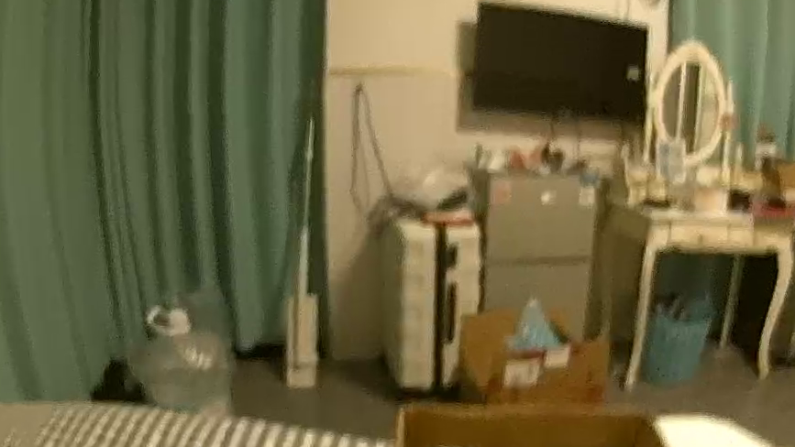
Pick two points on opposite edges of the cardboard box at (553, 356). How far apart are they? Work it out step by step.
Actual size ~ 47.5 cm
Opposite edges: (459, 356), (609, 356)
Size in the image = 609 - 459 = 150 px
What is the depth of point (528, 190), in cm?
180.3
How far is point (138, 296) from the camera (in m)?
2.050
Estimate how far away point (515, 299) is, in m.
1.905
